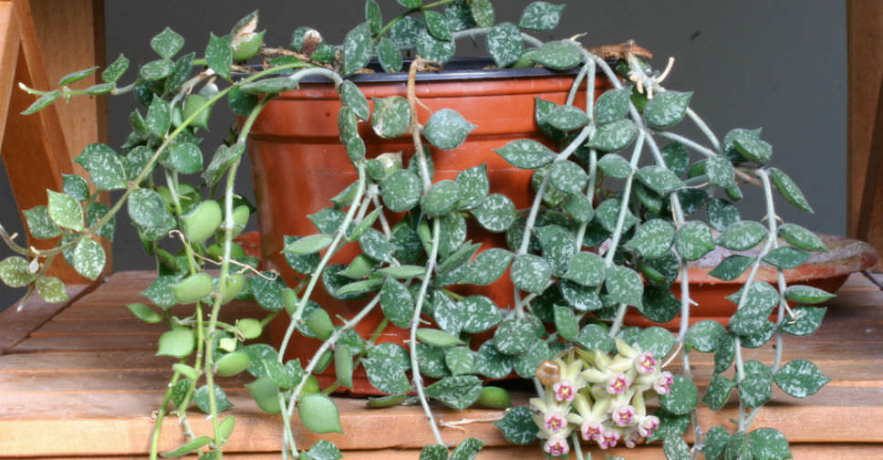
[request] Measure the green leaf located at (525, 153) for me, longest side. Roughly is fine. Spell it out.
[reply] Two centimetres
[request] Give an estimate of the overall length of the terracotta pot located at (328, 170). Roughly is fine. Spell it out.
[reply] Thirteen centimetres
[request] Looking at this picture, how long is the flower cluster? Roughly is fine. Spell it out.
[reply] Five centimetres
